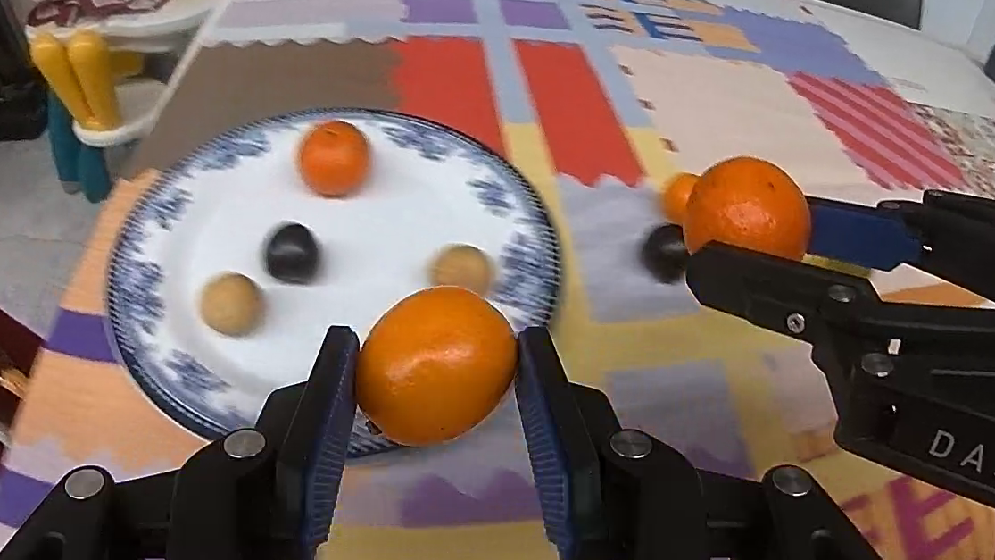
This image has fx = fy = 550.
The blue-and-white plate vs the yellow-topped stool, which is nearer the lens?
the blue-and-white plate
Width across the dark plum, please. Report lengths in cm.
2.6 cm
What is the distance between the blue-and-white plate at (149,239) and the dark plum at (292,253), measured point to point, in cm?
8.3 cm
